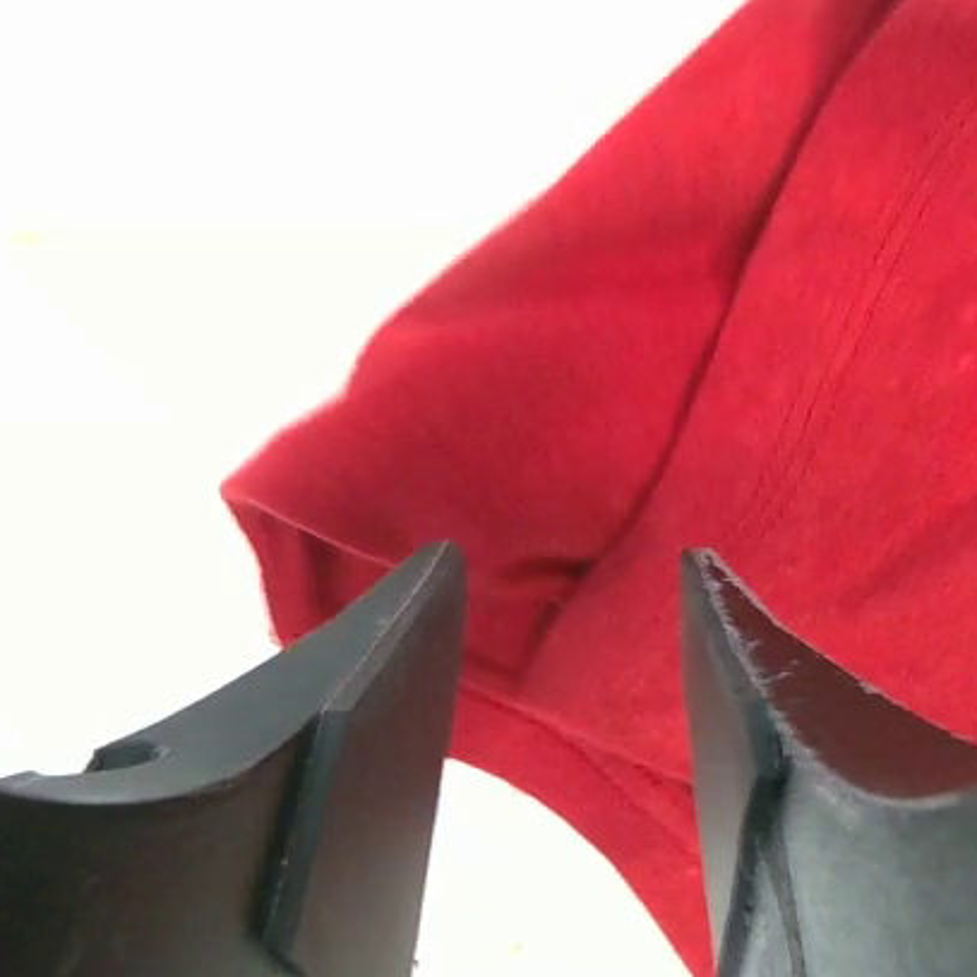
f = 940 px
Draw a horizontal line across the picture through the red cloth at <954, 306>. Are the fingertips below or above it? The fingertips appear below the red cloth at <954, 306> in the picture.
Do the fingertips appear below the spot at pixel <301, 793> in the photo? No.
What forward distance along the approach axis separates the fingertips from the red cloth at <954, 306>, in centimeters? About 5.4 cm, forward only.
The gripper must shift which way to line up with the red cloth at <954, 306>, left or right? My answer: right.
